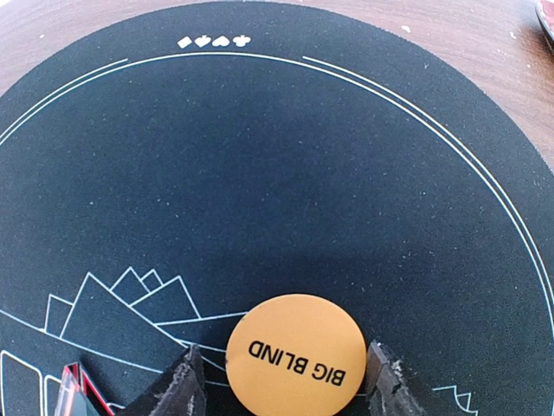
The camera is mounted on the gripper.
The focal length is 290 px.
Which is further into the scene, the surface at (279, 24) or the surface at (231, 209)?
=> the surface at (279, 24)
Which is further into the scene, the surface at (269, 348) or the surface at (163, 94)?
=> the surface at (163, 94)
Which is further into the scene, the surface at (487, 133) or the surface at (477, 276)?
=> the surface at (487, 133)
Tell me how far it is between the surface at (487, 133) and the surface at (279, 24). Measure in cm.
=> 12.8 centimeters
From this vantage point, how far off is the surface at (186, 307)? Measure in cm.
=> 10.0 centimeters
